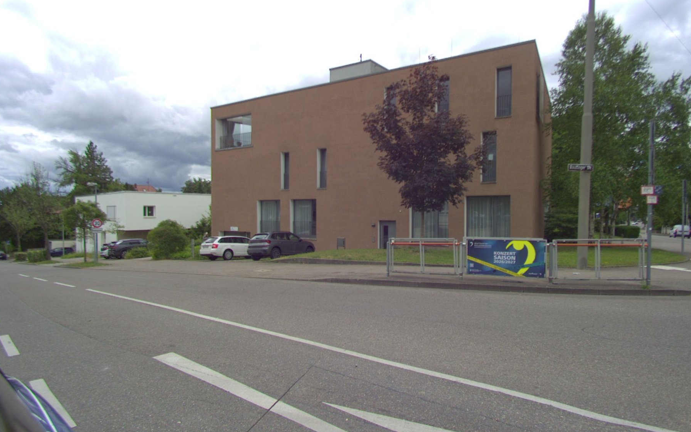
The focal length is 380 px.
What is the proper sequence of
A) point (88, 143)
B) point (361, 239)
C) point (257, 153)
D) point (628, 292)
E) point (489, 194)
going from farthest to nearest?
1. point (88, 143)
2. point (257, 153)
3. point (361, 239)
4. point (489, 194)
5. point (628, 292)

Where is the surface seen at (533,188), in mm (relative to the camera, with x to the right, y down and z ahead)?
(9212, -1318, 18752)

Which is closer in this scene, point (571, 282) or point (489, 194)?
point (571, 282)

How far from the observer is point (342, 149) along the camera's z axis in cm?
2408

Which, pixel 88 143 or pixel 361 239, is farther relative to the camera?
pixel 88 143

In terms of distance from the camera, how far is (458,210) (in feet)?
66.6

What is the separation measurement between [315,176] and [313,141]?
228 centimetres

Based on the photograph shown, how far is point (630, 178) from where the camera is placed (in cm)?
1800

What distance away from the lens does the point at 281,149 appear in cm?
2662

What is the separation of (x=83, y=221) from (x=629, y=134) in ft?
109

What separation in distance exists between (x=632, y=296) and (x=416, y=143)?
9.06 m

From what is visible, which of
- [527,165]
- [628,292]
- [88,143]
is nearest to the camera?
[628,292]

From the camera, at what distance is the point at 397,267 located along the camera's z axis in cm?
1221

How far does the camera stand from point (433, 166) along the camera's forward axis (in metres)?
14.7

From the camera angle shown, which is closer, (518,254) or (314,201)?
(518,254)

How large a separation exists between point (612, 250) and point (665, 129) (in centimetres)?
725

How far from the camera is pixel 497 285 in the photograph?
354 inches

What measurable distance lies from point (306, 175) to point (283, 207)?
2.88 meters

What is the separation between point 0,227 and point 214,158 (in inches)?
2261

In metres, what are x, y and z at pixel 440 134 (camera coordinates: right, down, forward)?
(3.60, -2.99, 14.55)

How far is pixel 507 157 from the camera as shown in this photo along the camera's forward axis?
62.4 feet

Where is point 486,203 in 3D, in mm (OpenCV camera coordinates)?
(7443, -619, 20167)

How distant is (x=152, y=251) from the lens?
33.9m
